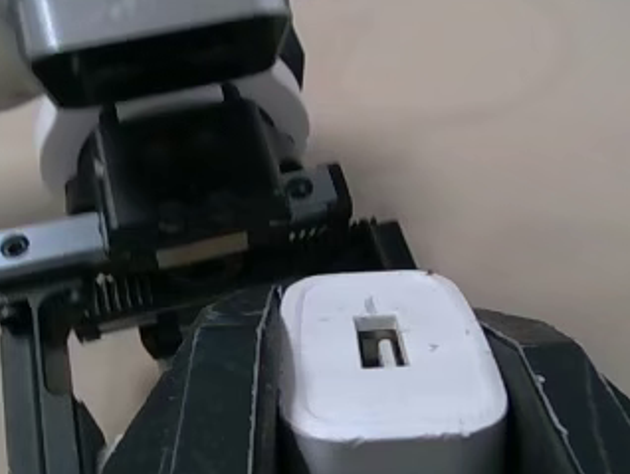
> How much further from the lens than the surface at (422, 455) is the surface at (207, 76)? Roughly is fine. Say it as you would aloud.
Six centimetres
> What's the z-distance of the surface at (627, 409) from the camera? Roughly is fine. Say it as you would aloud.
Seven centimetres
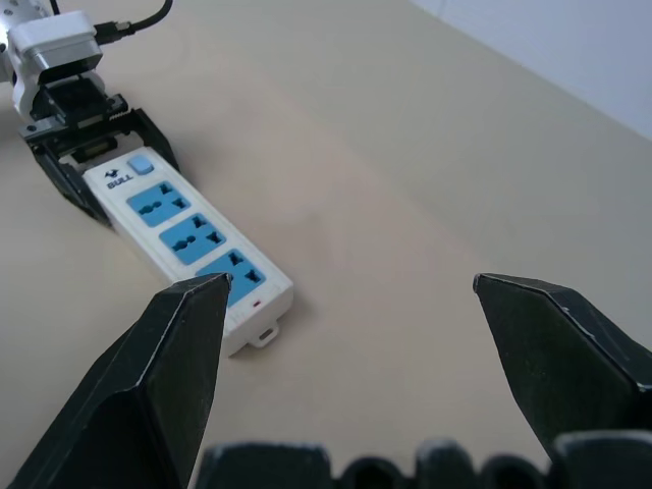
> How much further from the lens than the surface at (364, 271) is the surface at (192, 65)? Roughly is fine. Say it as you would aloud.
Fourteen centimetres
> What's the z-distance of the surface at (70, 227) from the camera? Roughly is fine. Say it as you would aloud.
Thirty centimetres
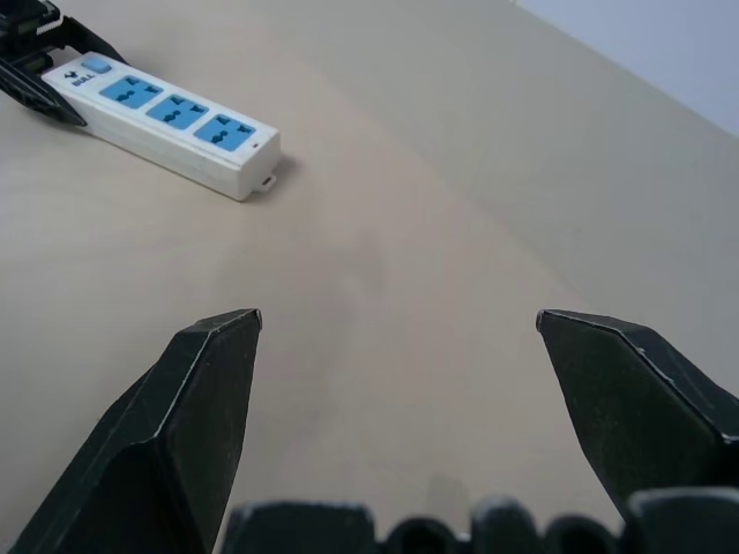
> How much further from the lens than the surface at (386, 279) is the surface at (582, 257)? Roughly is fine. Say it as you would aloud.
Five centimetres
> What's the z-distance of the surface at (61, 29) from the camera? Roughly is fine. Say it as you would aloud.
Thirty-six centimetres
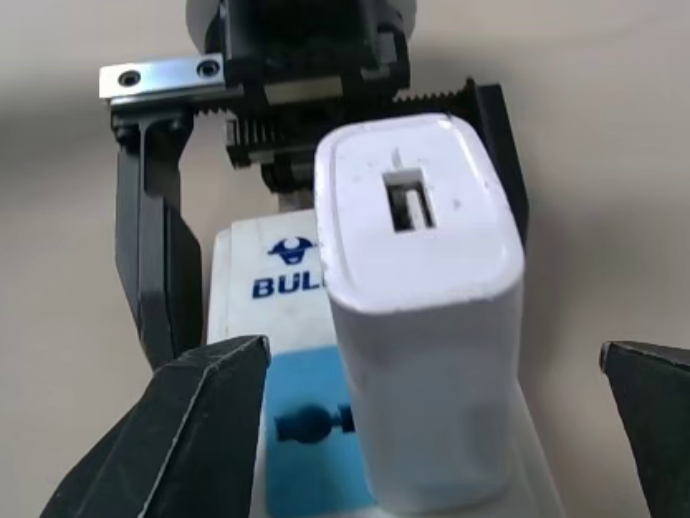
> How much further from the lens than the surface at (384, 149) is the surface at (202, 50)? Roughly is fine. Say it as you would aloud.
Nine centimetres
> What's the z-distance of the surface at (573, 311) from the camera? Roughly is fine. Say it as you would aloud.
Sixteen centimetres
